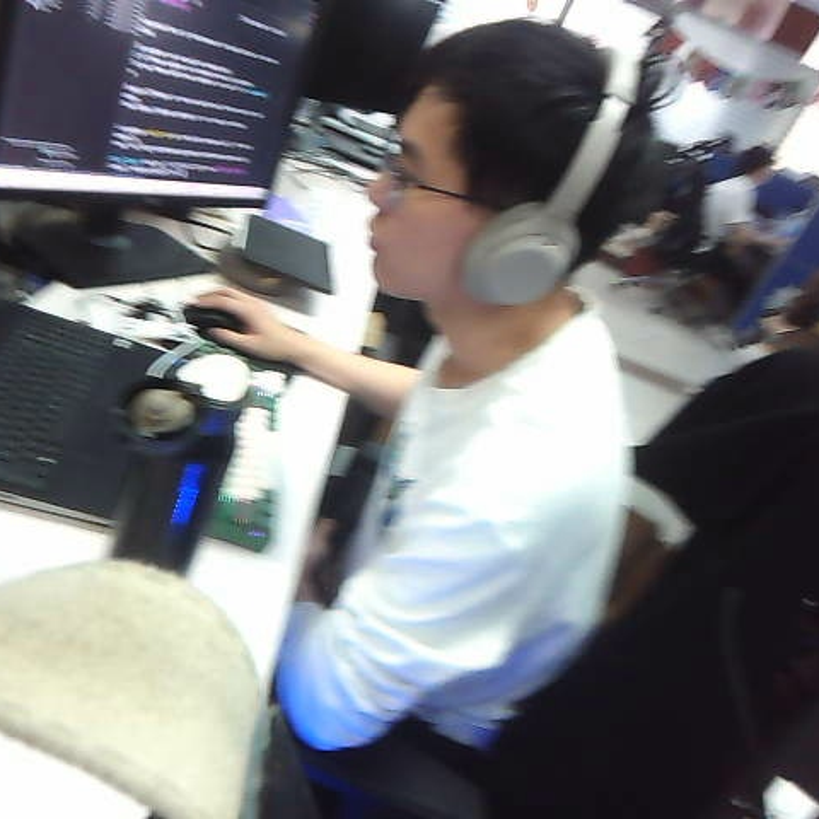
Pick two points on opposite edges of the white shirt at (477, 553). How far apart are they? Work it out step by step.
Real size ≈ 45.7 cm
Opposite edges: (388, 728), (598, 319)
Apparent size = √((598 − 388)² + (728 − 319)²) = 460 px
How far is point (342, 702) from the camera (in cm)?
72.9
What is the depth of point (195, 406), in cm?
52.7
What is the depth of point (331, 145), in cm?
290.3
